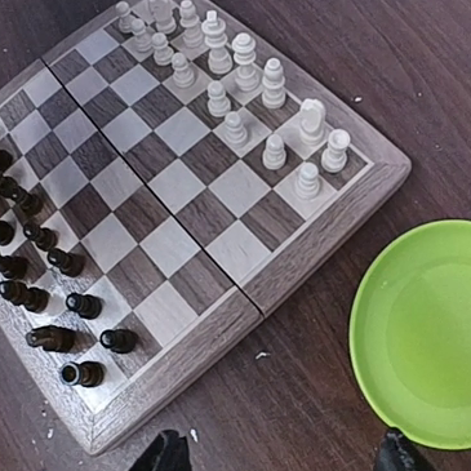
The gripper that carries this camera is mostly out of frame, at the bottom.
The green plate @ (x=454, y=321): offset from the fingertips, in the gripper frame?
11.8 centimeters right, then 8.5 centimeters down, then 15.6 centimeters forward
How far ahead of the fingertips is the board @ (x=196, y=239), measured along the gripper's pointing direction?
17.9 centimeters
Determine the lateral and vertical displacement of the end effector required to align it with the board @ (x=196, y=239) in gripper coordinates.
5.0 centimeters left, then 3.5 centimeters down
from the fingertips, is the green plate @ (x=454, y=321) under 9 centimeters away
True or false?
False
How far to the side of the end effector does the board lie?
5.0 centimeters left
